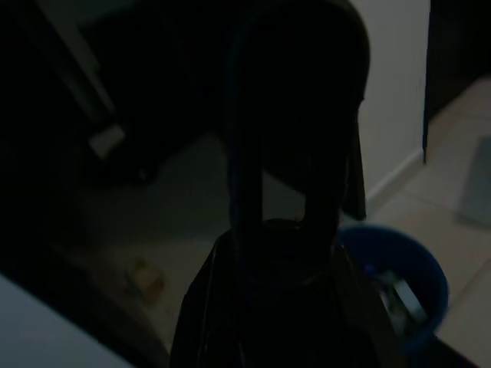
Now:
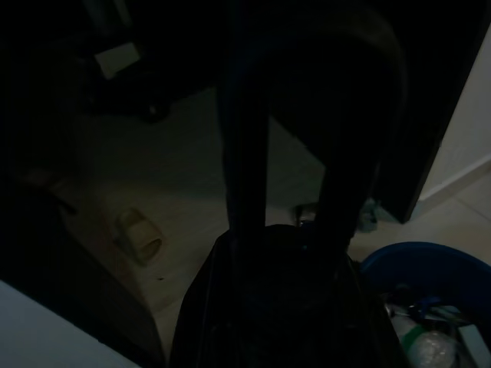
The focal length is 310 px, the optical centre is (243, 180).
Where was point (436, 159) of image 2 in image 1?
[365, 163]
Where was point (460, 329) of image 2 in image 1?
[396, 288]
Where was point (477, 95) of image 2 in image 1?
[375, 108]
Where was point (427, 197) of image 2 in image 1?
[373, 195]
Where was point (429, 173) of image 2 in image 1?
[364, 175]
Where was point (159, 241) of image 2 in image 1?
[162, 281]
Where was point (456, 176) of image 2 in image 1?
[394, 173]
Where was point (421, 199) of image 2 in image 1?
[368, 197]
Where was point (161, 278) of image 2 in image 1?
[166, 311]
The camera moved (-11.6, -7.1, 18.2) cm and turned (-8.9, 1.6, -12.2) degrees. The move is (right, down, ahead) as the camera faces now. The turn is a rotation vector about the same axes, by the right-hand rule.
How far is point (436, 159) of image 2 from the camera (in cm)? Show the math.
Same point in image 1: (365, 163)
Lens distortion: small
Without the rotation = (365, 163) rotated by (8.9, -1.6, 12.2) degrees = (363, 140)
Parallax in x = 363 - 436 = -73 px
Pixels from centre = 363 - 243 = 120 px
Depth = (focal length × move right - pixels from centre × move ahead) / parallax = (310 × (-11.6) - 120 × 18.2) / (-73) = (-3596 - 2184) / (-73) = -5780 / (-73) = 79.2 cm
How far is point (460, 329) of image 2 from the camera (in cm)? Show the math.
Same point in image 1: (396, 288)
Lens distortion: small
Without the rotation = (396, 288) rotated by (8.9, -1.6, 12.2) degrees = (359, 263)
Parallax in x = 359 - 460 = -101 px
Pixels from centre = 359 - 243 = 116 px
Depth = (focal length × move right - pixels from centre × move ahead) / parallax = (310 × (-11.6) - 116 × 18.2) / (-101) = (-3596 - 2111.2) / (-101) = -5707.2 / (-101) = 56.5 cm
